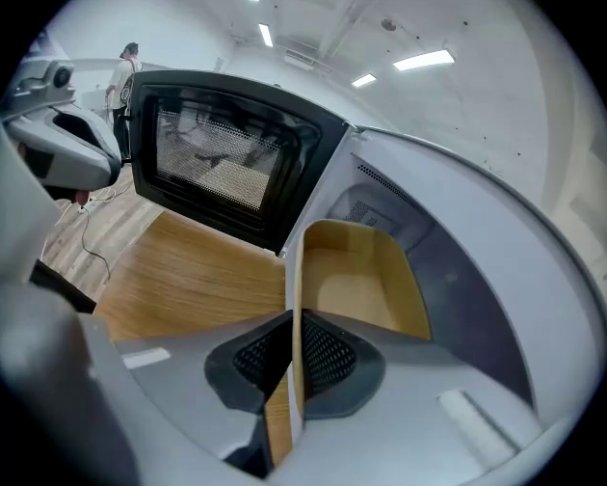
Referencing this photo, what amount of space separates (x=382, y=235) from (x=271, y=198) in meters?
0.16

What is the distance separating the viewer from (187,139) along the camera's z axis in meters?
0.15

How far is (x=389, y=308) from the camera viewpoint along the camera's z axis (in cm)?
14.1

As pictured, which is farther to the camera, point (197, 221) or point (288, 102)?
point (197, 221)

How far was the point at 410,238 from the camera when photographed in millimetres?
282

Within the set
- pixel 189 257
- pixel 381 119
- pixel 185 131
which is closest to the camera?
pixel 185 131

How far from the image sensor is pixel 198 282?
0.19 meters

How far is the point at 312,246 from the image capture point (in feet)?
0.51

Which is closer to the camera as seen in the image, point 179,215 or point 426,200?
point 426,200

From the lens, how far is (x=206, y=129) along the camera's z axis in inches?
5.81

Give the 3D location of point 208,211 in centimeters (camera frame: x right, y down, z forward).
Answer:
(-17.0, -5.5, 23.1)

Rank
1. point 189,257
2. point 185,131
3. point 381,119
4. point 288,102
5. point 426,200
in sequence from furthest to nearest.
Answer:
point 381,119
point 189,257
point 185,131
point 288,102
point 426,200

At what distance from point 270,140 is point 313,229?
0.430 ft

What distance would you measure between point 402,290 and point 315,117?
0.21 m

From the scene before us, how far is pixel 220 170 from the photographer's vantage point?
0.19 metres

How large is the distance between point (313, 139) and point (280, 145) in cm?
4.4

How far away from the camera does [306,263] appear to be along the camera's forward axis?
0.489 ft

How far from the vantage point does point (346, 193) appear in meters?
0.19

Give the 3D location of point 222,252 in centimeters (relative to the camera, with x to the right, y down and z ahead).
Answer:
(-14.7, 1.7, 24.3)

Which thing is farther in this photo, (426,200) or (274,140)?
(274,140)

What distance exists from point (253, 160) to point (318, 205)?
0.11 metres

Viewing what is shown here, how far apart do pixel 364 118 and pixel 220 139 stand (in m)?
6.08

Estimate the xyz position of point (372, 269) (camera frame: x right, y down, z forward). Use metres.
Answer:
(0.079, 0.031, 0.157)
